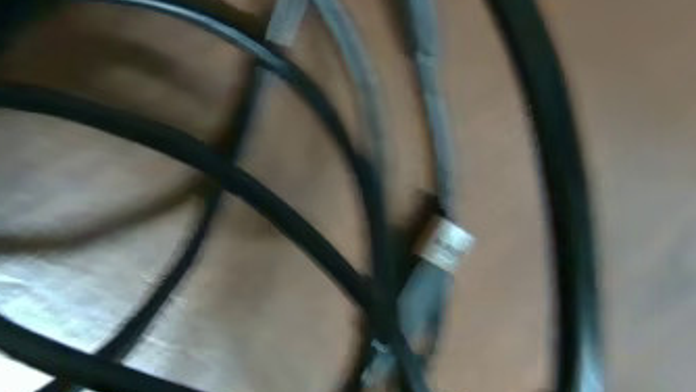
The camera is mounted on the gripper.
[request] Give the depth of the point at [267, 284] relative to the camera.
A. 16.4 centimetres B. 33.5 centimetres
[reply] A.
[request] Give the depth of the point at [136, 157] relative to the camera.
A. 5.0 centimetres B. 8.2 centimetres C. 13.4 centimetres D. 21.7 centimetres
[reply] C.
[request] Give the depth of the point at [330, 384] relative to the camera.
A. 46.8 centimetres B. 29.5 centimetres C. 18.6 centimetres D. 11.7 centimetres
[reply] C.
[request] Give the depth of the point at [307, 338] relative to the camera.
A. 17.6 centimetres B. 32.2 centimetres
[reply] A.
